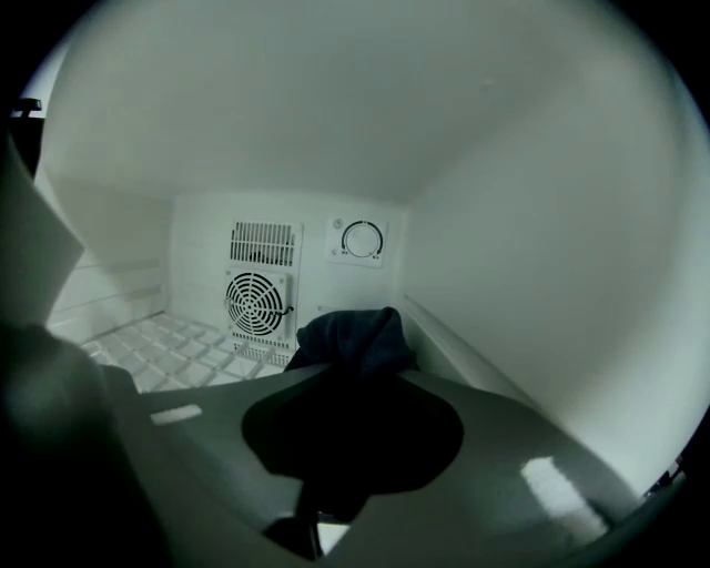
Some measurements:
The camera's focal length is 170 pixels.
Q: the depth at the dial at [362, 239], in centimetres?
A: 18.3 centimetres
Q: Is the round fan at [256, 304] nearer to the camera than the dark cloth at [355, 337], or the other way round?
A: the dark cloth
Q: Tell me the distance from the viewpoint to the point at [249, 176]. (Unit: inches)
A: 5.3 inches
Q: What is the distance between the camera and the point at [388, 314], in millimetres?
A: 113 millimetres
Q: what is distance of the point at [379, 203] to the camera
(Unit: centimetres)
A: 17.1 centimetres
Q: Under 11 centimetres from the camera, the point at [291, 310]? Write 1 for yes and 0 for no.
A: 0
